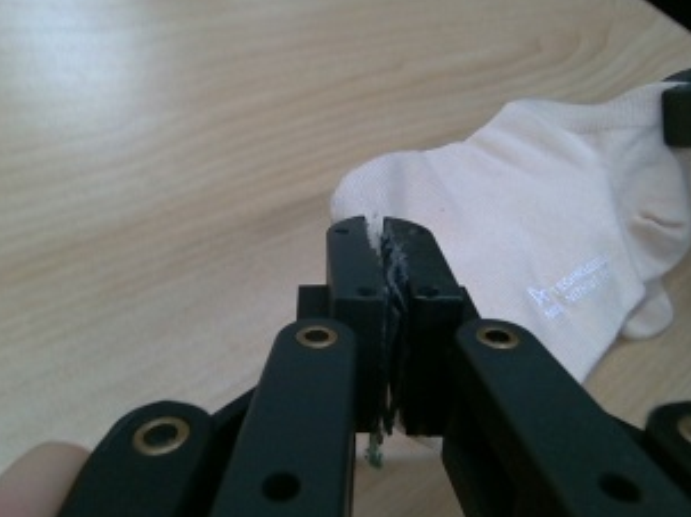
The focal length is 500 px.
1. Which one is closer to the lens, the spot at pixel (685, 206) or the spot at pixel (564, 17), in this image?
The spot at pixel (685, 206)
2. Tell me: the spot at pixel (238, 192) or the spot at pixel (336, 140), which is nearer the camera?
The spot at pixel (238, 192)
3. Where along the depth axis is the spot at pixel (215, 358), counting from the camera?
6.1 inches
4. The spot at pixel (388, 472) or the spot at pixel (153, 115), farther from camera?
The spot at pixel (153, 115)
